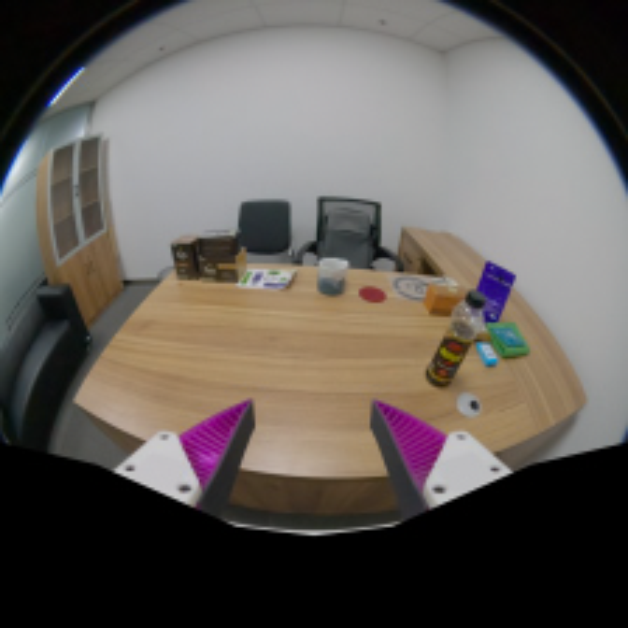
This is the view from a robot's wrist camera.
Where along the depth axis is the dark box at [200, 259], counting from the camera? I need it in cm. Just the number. 75.9
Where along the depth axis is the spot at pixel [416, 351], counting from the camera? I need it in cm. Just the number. 57.9
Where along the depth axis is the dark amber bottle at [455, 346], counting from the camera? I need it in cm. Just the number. 41.4
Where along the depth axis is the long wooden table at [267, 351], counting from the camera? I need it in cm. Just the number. 56.0
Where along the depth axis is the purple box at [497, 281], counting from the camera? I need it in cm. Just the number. 62.4
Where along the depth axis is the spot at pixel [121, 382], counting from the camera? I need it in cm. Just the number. 42.7
